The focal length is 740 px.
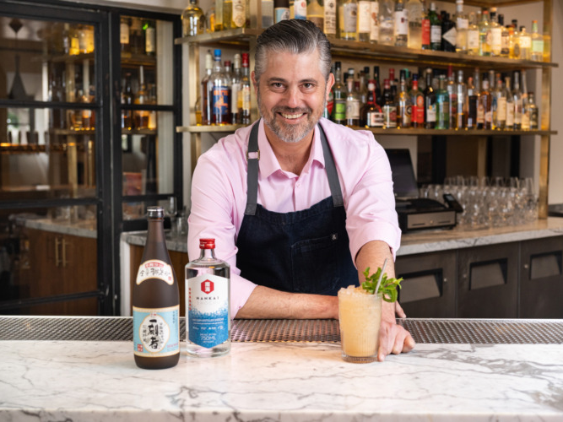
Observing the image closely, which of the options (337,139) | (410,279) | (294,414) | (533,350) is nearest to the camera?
(294,414)

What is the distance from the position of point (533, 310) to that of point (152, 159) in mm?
2291

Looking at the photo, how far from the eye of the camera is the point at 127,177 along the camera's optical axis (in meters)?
3.80

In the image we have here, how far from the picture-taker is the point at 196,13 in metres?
3.57

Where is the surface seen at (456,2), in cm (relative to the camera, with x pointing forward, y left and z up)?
(433, -103, 123)

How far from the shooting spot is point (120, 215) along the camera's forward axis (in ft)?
12.2

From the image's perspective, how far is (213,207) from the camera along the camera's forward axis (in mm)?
2123

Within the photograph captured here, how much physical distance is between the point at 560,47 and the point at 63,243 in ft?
13.0

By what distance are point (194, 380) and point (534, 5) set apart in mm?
4660

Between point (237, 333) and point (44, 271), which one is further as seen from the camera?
point (44, 271)

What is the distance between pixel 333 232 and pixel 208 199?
1.40 feet

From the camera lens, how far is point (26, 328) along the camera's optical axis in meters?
1.70

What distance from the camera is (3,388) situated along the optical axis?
1269 mm

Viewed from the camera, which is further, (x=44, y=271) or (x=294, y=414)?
(x=44, y=271)

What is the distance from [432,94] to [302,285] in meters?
2.10

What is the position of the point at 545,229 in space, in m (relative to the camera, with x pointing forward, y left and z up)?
(4.14, -1.49, -0.10)

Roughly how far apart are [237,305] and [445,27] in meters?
2.75

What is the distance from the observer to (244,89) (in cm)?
347

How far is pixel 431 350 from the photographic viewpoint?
4.87ft

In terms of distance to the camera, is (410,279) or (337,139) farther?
(410,279)

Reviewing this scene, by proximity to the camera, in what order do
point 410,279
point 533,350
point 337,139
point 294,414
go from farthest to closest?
point 410,279
point 337,139
point 533,350
point 294,414

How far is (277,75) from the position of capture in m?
2.06

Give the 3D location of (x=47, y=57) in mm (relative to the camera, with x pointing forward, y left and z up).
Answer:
(3514, 1110, 727)
